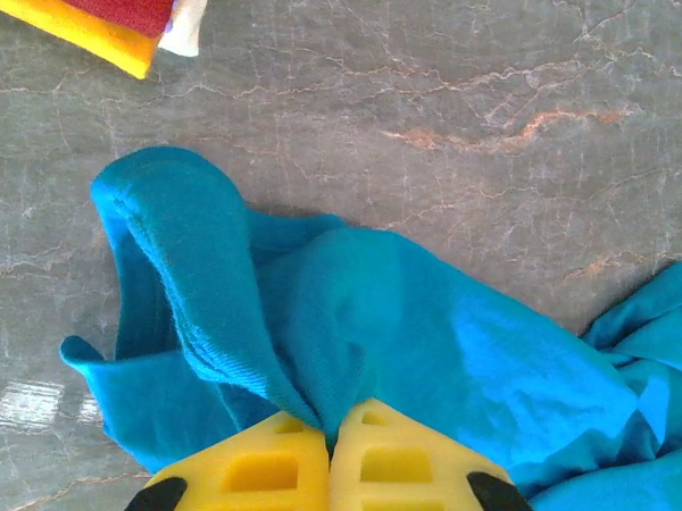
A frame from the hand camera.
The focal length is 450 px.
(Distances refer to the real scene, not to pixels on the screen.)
how far away is the point at (547, 313) from the point at (473, 47)
Tell me briefly.
=> About 17.8 centimeters apart.
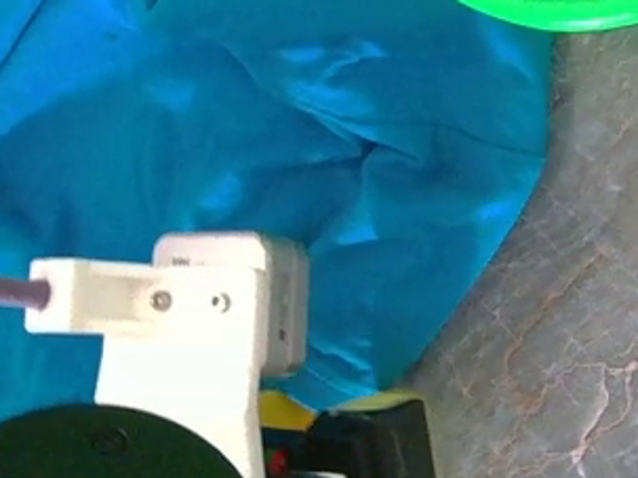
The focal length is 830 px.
how far away is the point at (432, 226) from the point at (489, 356)
Tell me briefly.
=> About 5.7 centimeters apart.
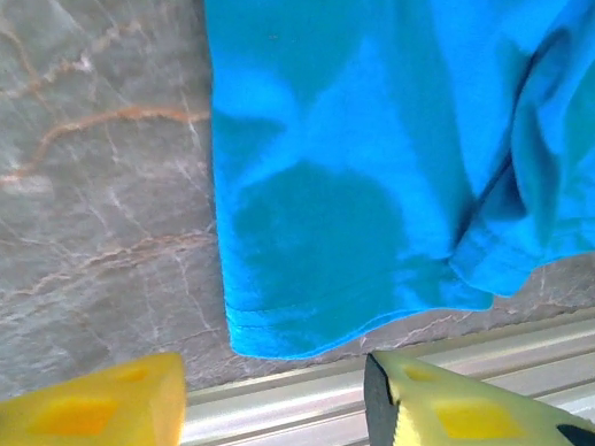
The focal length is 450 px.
how far away is the point at (349, 14) from the point at (412, 200)
Tell me briefly.
=> About 6.9 centimeters apart.
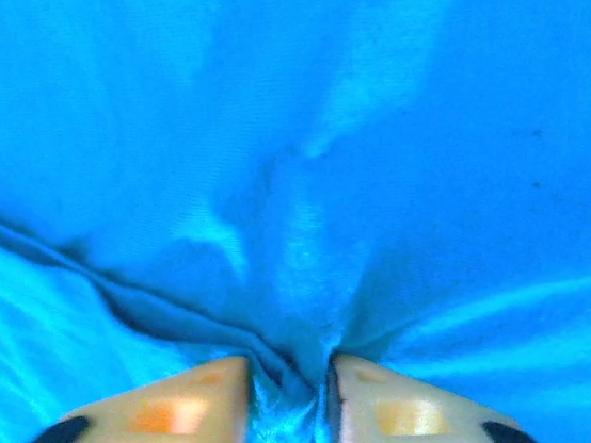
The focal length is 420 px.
how far away is the point at (298, 224) from the point at (53, 345)
Tell me briefly.
=> About 7.5 centimeters apart.
